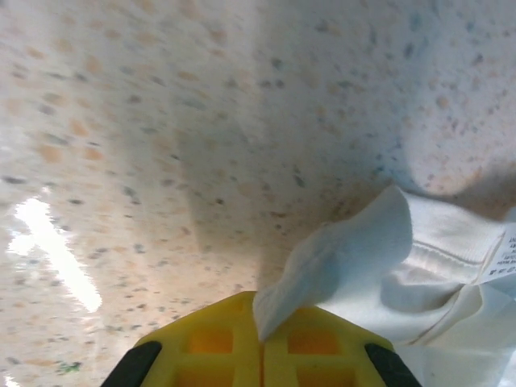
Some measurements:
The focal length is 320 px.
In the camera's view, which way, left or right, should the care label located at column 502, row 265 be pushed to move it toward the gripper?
Left.

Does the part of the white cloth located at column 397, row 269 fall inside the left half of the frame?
No.

